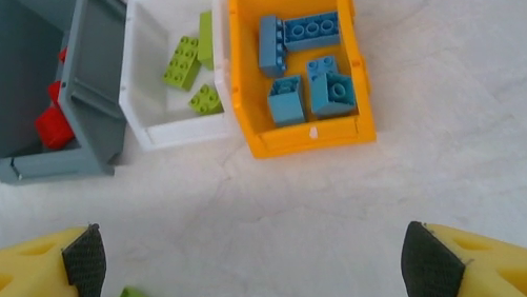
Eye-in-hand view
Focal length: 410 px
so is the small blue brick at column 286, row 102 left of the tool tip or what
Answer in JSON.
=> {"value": false}
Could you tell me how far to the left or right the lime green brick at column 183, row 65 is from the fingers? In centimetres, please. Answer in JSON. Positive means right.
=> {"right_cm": -7.7}
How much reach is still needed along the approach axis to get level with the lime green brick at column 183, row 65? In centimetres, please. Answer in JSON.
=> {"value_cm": 38.9}
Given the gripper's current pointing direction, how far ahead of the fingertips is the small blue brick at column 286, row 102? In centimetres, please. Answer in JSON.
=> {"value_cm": 29.9}
